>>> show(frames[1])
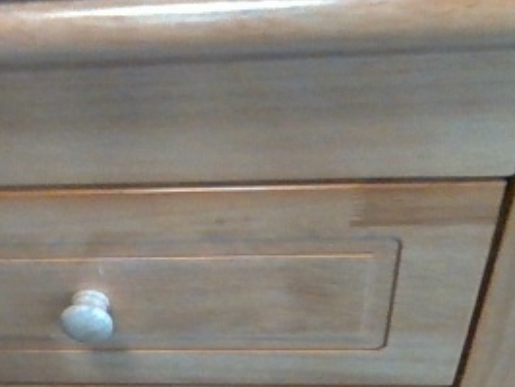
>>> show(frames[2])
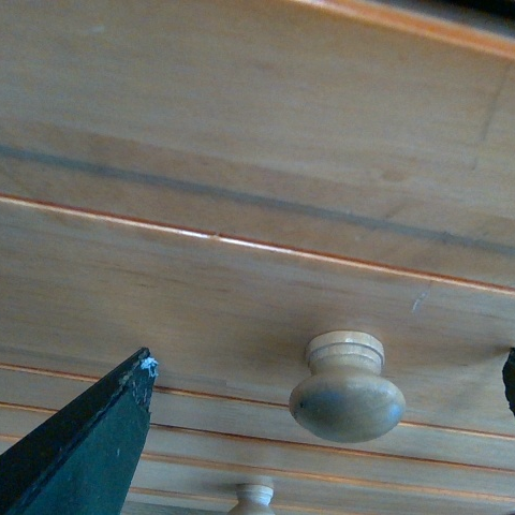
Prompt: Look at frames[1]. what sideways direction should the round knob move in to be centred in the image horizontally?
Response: right

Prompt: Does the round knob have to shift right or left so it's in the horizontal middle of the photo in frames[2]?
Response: left

